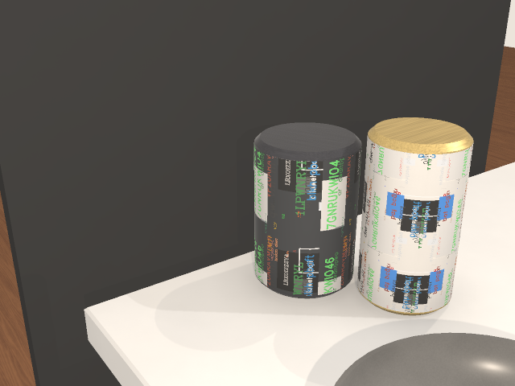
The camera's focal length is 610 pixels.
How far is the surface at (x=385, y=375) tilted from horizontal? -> about 58°
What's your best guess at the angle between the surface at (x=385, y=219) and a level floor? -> about 90°
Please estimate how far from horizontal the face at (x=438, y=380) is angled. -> about 44°
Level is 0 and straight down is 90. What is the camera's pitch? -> about 23°
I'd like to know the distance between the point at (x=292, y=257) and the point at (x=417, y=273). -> about 0.083 metres
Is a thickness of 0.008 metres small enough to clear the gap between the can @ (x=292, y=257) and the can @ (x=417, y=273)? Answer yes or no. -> no
